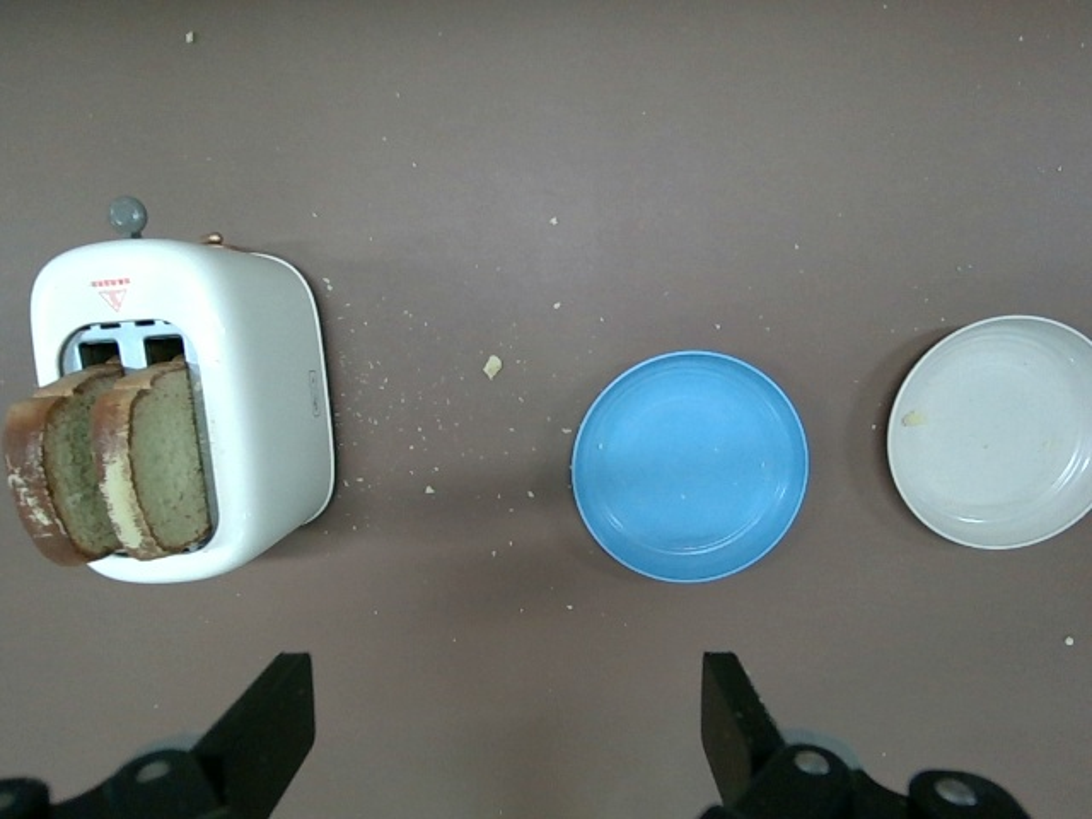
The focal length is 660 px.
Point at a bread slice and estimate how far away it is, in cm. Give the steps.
Position in the image: (46, 427)
Edges: (59, 563), (63, 377)
Apparent size = sqrt((63 - 59)**2 + (563 - 377)**2) = 186 px
Physical size ~ 10.5 cm
Depth = focal length * physical size / apparent size = 660 * 10.5 / 186 = 37.3 cm
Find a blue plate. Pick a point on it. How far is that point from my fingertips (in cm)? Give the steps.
Where the fingertips would meet: pixel (509, 667), depth ~ 16.4 cm
Blue plate: pixel (691, 444), depth ~ 57.4 cm
Ahead = object depth - fingertip depth = 57.4 - 16.4 = 41.0 cm
Right of the fingertips ~ 13.2 cm
Down from the fingertips ~ -3.8 cm
Total distance = sqrt(ahead**2 + right**2 + down**2) = sqrt(41.0**2 + 13.2**2 + (-3.8)**2) = 43.2 cm
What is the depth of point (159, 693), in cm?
61.6
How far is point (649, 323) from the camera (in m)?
0.57
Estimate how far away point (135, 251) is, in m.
0.40
